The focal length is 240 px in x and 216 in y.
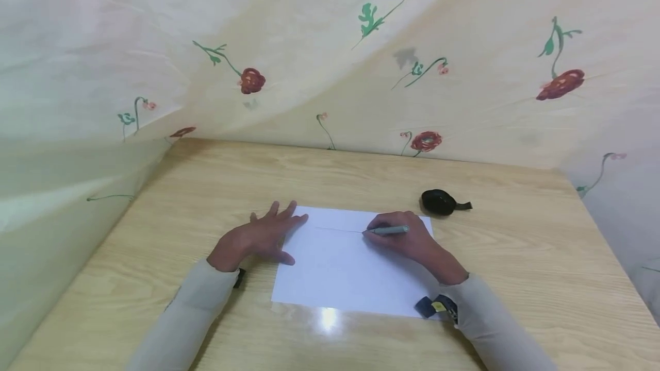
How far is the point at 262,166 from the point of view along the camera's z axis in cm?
61.9

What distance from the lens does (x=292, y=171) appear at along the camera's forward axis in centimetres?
60.6

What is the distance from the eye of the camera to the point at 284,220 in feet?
1.510

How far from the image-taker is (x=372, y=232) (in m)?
0.458

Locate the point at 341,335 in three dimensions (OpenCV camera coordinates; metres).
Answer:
(0.032, 0.267, 0.391)

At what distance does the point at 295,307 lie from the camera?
0.417m

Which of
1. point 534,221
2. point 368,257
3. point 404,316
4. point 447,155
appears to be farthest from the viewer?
point 447,155

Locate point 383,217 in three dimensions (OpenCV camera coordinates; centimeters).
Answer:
(11.3, 6.4, 44.7)

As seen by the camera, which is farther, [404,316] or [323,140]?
[323,140]

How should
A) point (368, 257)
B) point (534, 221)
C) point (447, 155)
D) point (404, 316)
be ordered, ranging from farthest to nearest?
point (447, 155), point (534, 221), point (368, 257), point (404, 316)

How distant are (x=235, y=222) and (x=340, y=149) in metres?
0.338

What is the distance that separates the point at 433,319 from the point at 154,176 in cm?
68.3

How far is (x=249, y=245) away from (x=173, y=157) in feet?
1.370

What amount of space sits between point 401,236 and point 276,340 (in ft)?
0.903

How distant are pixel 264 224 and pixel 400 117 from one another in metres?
0.402

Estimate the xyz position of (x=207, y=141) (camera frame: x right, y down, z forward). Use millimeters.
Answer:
(-320, -137, 685)

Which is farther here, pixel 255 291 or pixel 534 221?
pixel 534 221

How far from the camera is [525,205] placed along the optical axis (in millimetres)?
540

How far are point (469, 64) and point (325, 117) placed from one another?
0.309 meters

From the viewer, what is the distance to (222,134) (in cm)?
67.3

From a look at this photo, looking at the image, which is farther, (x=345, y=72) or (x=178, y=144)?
(x=178, y=144)

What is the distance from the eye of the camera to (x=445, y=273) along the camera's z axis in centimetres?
35.7

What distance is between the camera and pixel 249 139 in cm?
69.0
